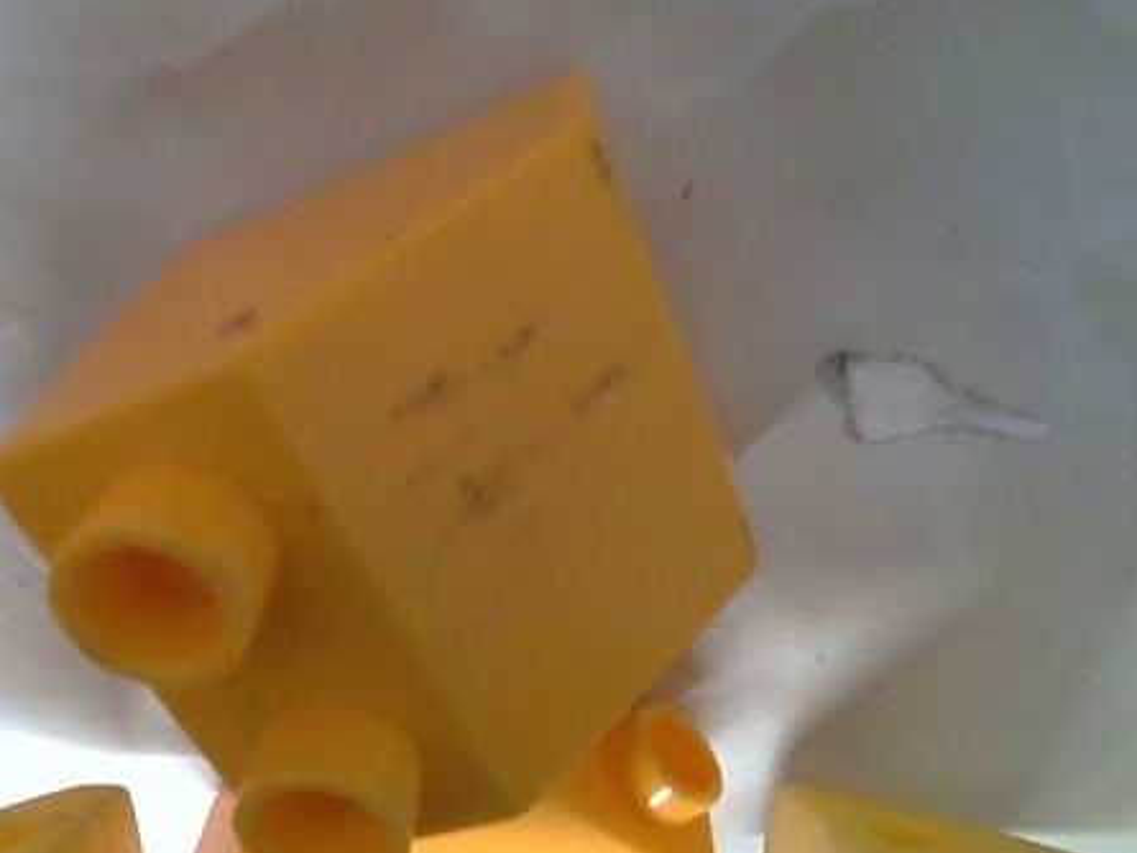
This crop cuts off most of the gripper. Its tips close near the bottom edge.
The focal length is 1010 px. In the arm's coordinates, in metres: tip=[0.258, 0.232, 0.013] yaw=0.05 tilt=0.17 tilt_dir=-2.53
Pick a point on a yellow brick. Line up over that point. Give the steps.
Yellow brick: pixel (376, 489)
Going straight down, the gripper lands at: (454, 834)
Error right in the image ~ 0.000 m
Error up in the image ~ 0.052 m
Image right, in the arm's axes = (cos(yaw), sin(yaw)) = (cos(0.05), sin(0.05)) = (0.999, 0.050)
Image up, in the arm's axes = (-sin(yaw), cos(yaw)) = (-0.050, 0.999)
Move = error right * image right + error up * image up = 0.000 * (0.999, 0.050) + 0.052 * (-0.050, 0.999) = (-0.003, 0.052) m
Goal = tip + move = (0.258, 0.232) + (-0.003, 0.052) = (0.255, 0.284) m
Length of the move = sqrt((-0.003)**2 + 0.052**2) = 0.052 m
Already lined up (within 0.02 m)? 0.052 >= 0.02, so no
